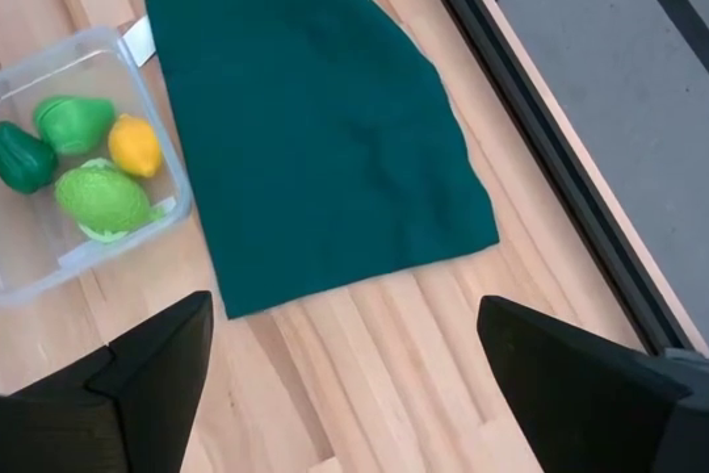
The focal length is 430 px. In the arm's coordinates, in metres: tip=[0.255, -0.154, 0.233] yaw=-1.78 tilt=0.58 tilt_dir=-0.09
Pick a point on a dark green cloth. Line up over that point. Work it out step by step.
Dark green cloth: pixel (342, 199)
Going straight down, the gripper lands at: (339, 325)
Gap right in the image ≈ 0.004 m
Gap up in the image ≈ 0.102 m
Image right, in the arm's axes = (cos(yaw), sin(yaw)) = (cos(-1.78), sin(-1.78)) = (-0.208, -0.978)
Image up, in the arm's axes = (-sin(yaw), cos(yaw)) = (0.978, -0.208)
Move = gap right × image right + gap up × image up = 0.004 × (-0.208, -0.978) + 0.102 × (0.978, -0.208) = (0.099, -0.025) m
Goal = tip + move = (0.255, -0.154) + (0.099, -0.025) = (0.354, -0.179) m
Distance to move = √(0.099² + (-0.025)²) = 0.102 m
Lined up before the move (within 0.02 m)? 0.102 ≥ 0.02, so no
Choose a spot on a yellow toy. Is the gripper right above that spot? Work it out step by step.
Yellow toy: pixel (131, 138)
Going straight down, the gripper lands at: (339, 325)
Gap right in the image ≈ -0.159 m
Gap up in the image ≈ 0.142 m
Image right, in the arm's axes = (cos(yaw), sin(yaw)) = (cos(-1.78), sin(-1.78)) = (-0.208, -0.978)
Image up, in the arm's axes = (-sin(yaw), cos(yaw)) = (0.978, -0.208)
Move = gap right × image right + gap up × image up = -0.159 × (-0.208, -0.978) + 0.142 × (0.978, -0.208) = (0.172, 0.126) m
Goal = tip + move = (0.255, -0.154) + (0.172, 0.126) = (0.427, -0.028) m
Distance to move = √(0.172² + 0.126²) = 0.213 m
Lined up (within 0.02 m)? 0.213 ≥ 0.02, so no
